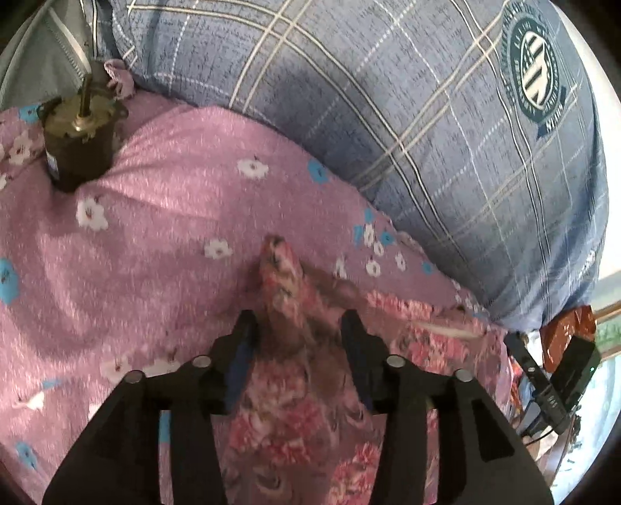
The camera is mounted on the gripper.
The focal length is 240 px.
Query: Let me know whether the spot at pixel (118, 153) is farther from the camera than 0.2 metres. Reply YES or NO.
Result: NO
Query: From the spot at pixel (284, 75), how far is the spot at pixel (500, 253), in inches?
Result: Around 15.1 inches
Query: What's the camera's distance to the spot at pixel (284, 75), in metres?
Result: Around 0.164 metres
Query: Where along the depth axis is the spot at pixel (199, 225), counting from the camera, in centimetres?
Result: Around 12.3 centimetres
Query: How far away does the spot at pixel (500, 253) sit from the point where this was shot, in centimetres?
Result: Around 28.2 centimetres
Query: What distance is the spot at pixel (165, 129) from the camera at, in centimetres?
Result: Around 13.3 centimetres
